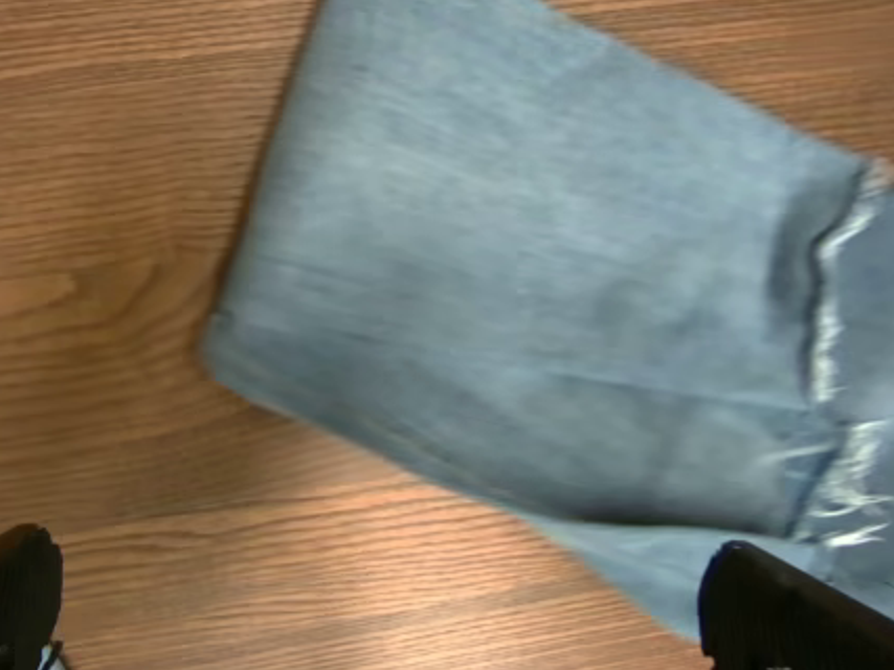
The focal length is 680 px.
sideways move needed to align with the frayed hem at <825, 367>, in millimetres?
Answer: right by 240
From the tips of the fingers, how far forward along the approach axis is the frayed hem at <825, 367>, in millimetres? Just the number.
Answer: 249
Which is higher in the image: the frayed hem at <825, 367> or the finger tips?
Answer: the frayed hem at <825, 367>
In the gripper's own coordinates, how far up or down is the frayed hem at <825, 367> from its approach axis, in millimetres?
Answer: down by 110
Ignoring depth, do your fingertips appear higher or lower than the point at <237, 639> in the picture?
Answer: higher
